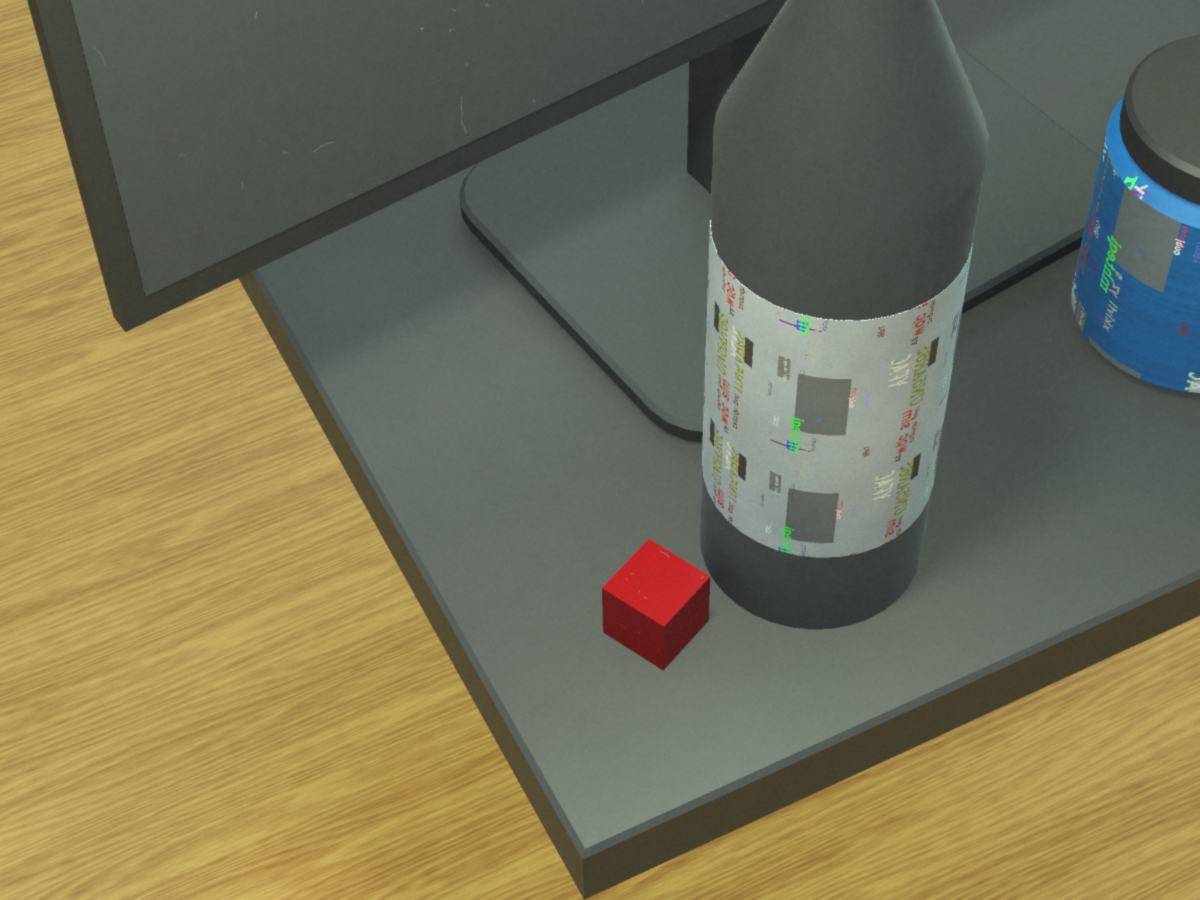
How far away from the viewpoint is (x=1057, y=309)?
0.812 m

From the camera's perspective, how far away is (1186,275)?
736 millimetres

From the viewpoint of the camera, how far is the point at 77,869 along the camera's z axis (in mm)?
1493

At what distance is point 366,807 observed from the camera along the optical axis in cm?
152.1

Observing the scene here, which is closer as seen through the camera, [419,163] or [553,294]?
[419,163]

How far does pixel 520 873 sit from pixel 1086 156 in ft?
2.601

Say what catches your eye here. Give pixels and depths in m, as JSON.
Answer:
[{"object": "monitor", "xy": [439, 91], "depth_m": 0.685}]

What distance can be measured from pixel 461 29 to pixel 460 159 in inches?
2.08

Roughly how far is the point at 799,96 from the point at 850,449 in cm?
12.5

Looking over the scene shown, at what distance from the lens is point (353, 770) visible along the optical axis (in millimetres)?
1540

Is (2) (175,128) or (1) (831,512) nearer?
(2) (175,128)

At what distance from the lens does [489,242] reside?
2.720 feet

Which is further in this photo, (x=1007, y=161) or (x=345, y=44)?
(x=1007, y=161)

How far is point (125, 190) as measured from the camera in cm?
63.4

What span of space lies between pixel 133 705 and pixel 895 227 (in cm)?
111.0

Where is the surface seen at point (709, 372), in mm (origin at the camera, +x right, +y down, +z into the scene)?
(34, -24, 667)

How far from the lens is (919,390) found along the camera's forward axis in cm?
64.0

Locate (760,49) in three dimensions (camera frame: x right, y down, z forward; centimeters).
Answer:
(4.3, -10.8, 58.3)
